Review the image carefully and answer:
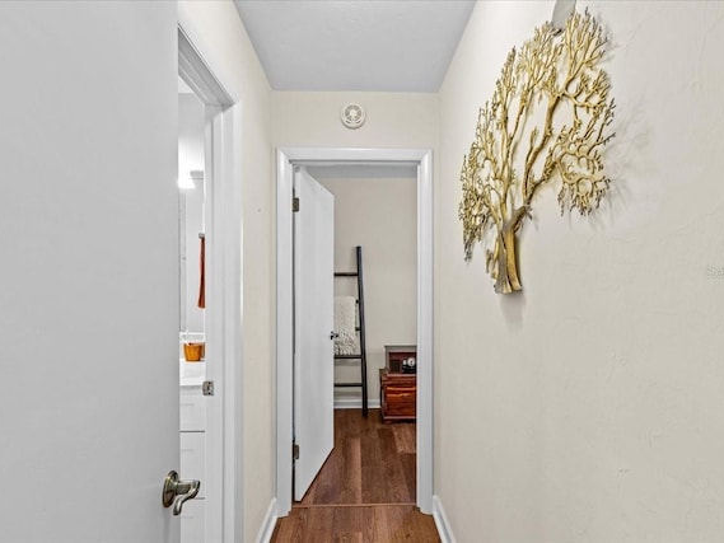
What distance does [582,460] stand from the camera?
1049mm

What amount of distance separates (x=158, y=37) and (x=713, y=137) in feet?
2.85

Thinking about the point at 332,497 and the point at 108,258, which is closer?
the point at 108,258

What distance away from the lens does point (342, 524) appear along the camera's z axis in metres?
2.77

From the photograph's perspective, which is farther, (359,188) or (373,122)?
(359,188)

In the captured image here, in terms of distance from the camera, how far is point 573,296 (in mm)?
1089

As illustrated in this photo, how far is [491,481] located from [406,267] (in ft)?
10.9

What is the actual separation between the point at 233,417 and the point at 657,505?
4.98 ft

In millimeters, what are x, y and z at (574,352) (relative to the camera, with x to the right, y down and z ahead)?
(430, 165, 1083)

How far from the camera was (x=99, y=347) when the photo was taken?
2.36 feet

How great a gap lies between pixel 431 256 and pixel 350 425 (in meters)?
2.21

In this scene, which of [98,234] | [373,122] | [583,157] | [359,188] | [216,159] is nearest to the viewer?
[98,234]

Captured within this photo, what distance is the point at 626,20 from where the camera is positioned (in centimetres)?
87

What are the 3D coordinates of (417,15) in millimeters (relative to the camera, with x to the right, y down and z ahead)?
(217, -992, 2078)

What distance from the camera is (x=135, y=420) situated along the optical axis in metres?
0.83

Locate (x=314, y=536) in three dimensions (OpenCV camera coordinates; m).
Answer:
(-0.23, 1.31, 2.66)

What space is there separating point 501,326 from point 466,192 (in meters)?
0.68

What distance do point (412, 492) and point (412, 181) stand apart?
2.92 meters

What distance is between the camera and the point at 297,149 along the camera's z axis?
2849mm

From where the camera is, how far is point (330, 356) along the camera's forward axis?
12.1ft

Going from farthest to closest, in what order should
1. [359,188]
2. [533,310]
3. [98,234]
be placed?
1. [359,188]
2. [533,310]
3. [98,234]

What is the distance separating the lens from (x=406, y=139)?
9.48 ft

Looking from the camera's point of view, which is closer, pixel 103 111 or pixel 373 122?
pixel 103 111
